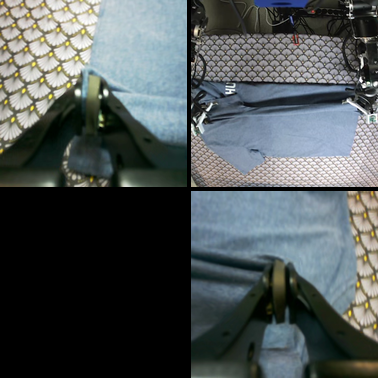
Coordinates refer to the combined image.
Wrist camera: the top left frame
Could you check which is nearer to the camera, the T-shirt at (165, 52) or the spot at pixel (60, 8)?
Pretty sure it's the T-shirt at (165, 52).
I'd like the distance from the camera to the spot at pixel (110, 57). No need to be exact.
I'd estimate 19 centimeters.
Tell me the distance between the camera and the spot at pixel (62, 45). No need to be exact.
The camera is 21 centimeters from the spot at pixel (62, 45).
Depth to the spot at pixel (90, 32), please. No need to be exact.
Roughly 20 centimeters.
